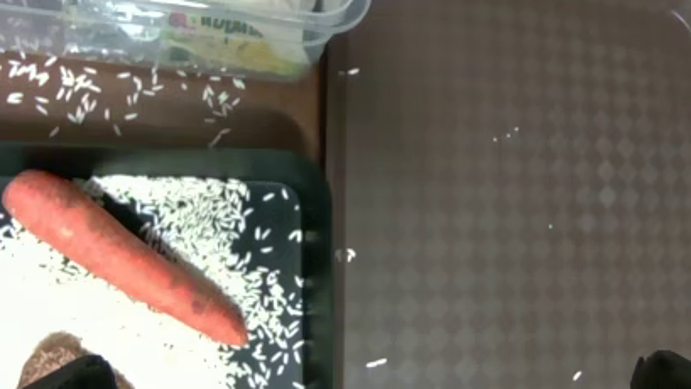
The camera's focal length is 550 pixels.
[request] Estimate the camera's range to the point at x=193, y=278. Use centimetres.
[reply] Depth: 28.6 centimetres.
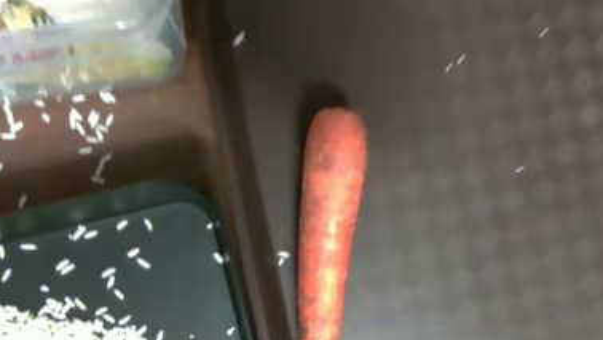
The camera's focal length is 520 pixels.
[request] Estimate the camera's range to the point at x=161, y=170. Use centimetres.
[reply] Depth: 25.9 centimetres.
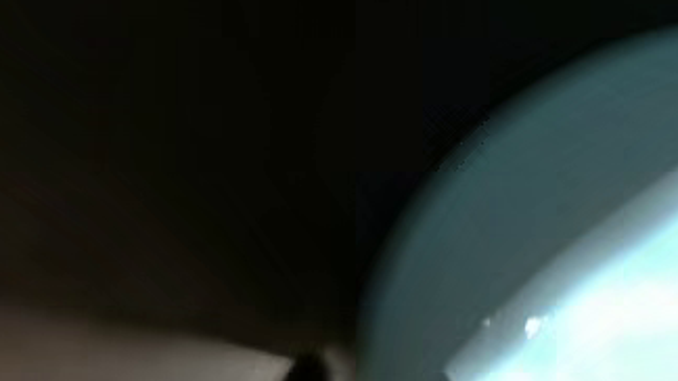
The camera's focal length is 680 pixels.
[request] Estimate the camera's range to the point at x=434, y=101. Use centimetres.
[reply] Depth: 9.0 centimetres.
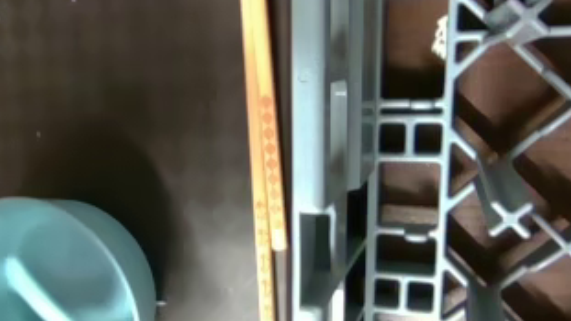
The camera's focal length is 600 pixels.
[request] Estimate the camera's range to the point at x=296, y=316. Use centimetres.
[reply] Depth: 18.4 centimetres.
